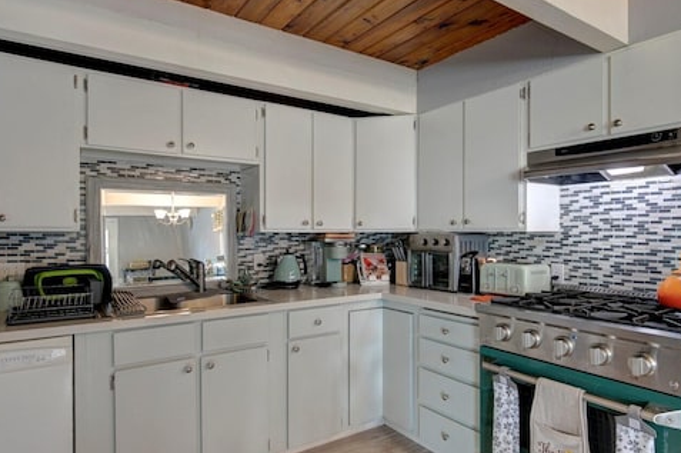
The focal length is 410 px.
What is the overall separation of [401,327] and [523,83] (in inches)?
63.7

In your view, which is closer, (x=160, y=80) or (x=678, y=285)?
(x=678, y=285)

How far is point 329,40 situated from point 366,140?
71 cm

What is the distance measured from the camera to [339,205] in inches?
116

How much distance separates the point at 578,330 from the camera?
168 cm

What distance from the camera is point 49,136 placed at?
199 centimetres

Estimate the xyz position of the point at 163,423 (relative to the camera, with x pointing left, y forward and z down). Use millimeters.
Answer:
(882, 1960, 980)

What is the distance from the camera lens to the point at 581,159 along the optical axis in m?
2.13

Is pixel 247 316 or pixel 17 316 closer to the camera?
pixel 17 316

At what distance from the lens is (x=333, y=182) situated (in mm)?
2929

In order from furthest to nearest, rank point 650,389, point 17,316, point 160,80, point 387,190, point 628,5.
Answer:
point 387,190 → point 160,80 → point 628,5 → point 17,316 → point 650,389

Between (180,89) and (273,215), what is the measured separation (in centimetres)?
92

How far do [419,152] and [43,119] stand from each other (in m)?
2.32

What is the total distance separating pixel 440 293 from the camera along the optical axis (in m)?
2.69

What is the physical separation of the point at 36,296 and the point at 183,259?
0.87 m

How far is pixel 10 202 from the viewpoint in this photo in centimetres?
190

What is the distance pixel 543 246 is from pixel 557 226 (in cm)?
17

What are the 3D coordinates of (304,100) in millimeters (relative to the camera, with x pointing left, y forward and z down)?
(268, 3037, -918)

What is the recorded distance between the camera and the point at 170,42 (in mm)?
2187

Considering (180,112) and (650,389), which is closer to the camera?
(650,389)

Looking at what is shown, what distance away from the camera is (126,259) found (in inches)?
97.6

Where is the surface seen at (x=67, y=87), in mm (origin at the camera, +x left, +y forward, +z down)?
(1372, 2032, -693)

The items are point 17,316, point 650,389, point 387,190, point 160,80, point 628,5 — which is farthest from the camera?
point 387,190
